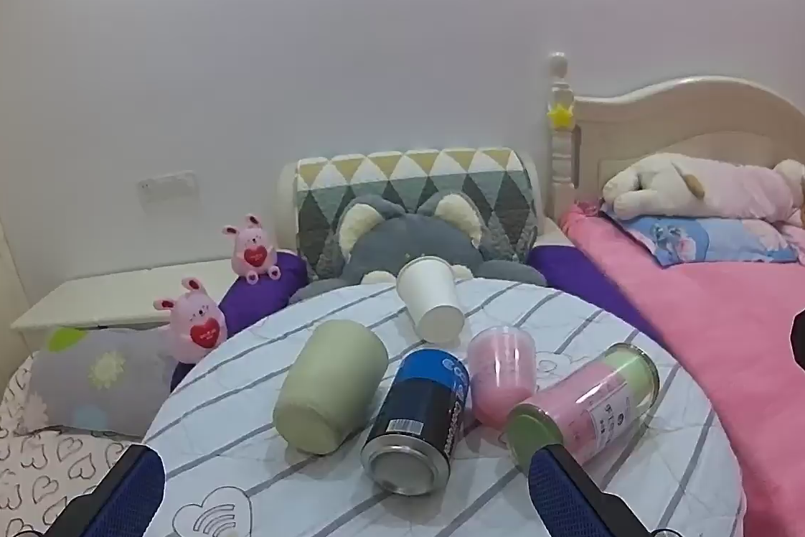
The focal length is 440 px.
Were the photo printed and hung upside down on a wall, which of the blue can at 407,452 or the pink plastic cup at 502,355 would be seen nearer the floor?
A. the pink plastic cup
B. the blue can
A. the pink plastic cup

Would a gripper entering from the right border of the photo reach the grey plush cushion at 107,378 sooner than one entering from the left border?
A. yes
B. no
B. no

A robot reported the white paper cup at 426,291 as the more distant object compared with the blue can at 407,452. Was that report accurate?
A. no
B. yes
B. yes

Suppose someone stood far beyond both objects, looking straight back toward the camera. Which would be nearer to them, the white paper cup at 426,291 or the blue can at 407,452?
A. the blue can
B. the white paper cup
B. the white paper cup

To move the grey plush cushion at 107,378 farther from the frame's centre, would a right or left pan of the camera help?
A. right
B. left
A. right

